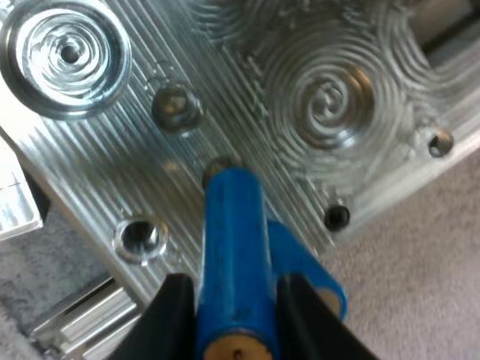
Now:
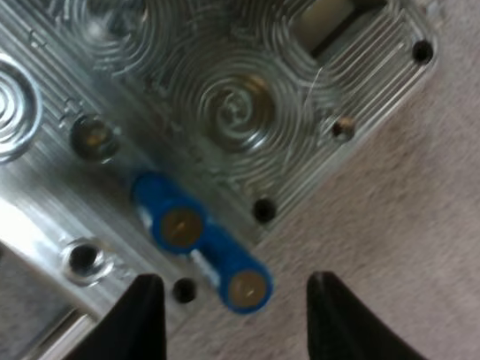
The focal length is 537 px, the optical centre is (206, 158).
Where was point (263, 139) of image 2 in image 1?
[352, 138]
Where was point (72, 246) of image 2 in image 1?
[130, 220]
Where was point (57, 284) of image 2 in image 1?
[107, 257]
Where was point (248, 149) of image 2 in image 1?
[334, 148]
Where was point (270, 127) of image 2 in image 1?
[363, 127]
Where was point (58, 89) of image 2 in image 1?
[151, 48]
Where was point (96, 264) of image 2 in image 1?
[149, 242]
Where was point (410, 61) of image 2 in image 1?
out of view
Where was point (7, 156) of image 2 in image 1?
[82, 110]
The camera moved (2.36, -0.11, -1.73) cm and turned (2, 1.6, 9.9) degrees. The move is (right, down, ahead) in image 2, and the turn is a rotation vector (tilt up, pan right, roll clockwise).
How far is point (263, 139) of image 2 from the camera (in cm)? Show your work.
Same point in image 1: (352, 138)
Lens distortion: small
Without the rotation = (352, 138) rotated by (-2, -1.6, -9.9) degrees = (332, 133)
Disparity in x = 332 - 263 = 69 px
Pixels from centre = 332 - 206 = 126 px
Depth = (focal length * move right - pixels from centre * move ahead) / disparity = (537 * 2.36 - 126 * (-1.73)) / 69 = (1267.32 - (-217.98)) / 69 = 1485.3 / 69 = 21.5 cm
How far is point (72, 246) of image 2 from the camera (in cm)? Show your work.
Same point in image 1: (130, 220)
Lens distortion: small
Without the rotation = (130, 220) rotated by (-2, -1.6, -9.9) degrees = (128, 253)
Disparity in x = 128 - 72 = 56 px
Pixels from centre = 128 - 206 = -78 px
Depth = (focal length * move right - pixels from centre * move ahead) / disparity = (537 * 2.36 - (-78) * (-1.73)) / 56 = (1267.32 - 134.94) / 56 = 1132.38 / 56 = 20.2 cm
